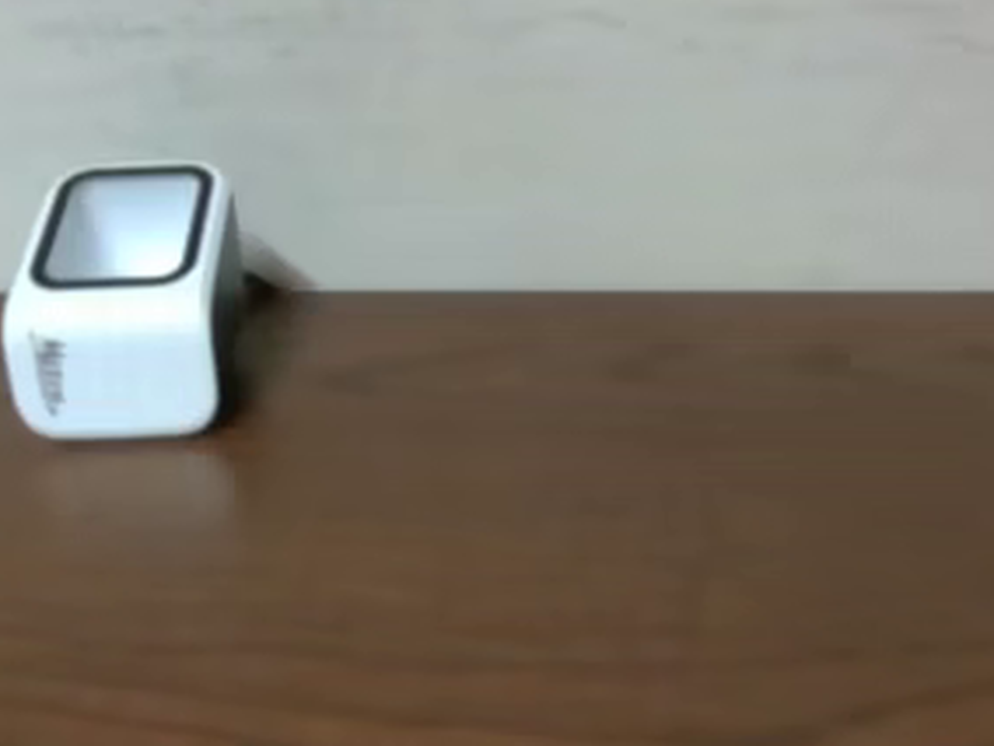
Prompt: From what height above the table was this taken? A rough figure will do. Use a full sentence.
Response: The camera is 24 cm above the table.

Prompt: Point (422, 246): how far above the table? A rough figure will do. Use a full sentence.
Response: Relative to the table, the height of point (422, 246) is 3 cm.

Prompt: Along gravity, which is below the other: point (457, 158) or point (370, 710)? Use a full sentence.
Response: Of point (457, 158) and point (370, 710), point (370, 710) is lower.

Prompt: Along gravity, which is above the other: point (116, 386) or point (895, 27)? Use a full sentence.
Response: Of point (116, 386) and point (895, 27), point (895, 27) is higher.

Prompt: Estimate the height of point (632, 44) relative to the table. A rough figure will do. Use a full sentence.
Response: Point (632, 44) is 13 cm above the table.

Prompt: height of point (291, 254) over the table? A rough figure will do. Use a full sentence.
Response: Relative to the table, the height of point (291, 254) is 2 cm.

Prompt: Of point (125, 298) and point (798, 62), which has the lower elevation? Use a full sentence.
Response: Of point (125, 298) and point (798, 62), point (125, 298) is lower.

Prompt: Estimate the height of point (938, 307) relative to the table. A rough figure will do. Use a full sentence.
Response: Measured up from the table, point (938, 307) is at 0 cm.

